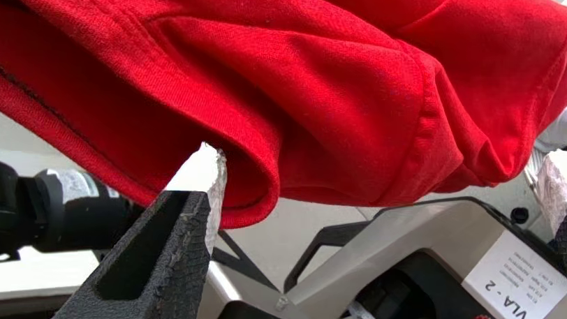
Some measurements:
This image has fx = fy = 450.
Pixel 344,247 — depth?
72.7 centimeters or so.
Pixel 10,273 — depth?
116.1 centimeters or so.
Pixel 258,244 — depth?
117.7 centimeters or so.
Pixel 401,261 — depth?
64.4 centimeters or so.
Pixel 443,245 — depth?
59.8 centimeters or so.
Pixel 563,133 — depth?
44.0 centimeters or so.
